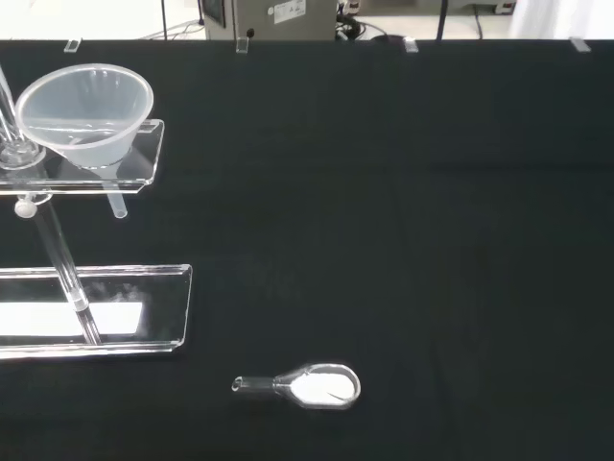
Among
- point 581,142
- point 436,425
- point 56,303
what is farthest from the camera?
point 581,142

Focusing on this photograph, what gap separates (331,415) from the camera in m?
0.485

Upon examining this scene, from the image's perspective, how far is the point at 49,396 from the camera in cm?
49.0

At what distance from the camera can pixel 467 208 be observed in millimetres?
672

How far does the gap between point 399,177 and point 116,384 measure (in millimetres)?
395

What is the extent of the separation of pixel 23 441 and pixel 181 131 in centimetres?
42.5

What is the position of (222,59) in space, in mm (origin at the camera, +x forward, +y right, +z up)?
(898, -134, 263)

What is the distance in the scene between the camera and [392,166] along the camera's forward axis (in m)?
0.724

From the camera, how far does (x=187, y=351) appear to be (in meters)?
0.525

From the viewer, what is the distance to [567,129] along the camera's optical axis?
791mm

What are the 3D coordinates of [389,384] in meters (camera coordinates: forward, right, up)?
(0.507, 0.069, -0.132)

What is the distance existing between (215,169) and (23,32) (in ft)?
6.313

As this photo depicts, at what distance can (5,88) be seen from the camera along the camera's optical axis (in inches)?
15.40

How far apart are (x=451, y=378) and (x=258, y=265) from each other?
21.7 centimetres

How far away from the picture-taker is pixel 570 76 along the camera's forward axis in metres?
0.890

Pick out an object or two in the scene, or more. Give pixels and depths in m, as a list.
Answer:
- scoop (305, 387): 0.494 m
- funnel (84, 114): 0.433 m

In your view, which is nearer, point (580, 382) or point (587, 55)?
point (580, 382)

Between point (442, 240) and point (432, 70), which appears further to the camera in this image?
point (432, 70)
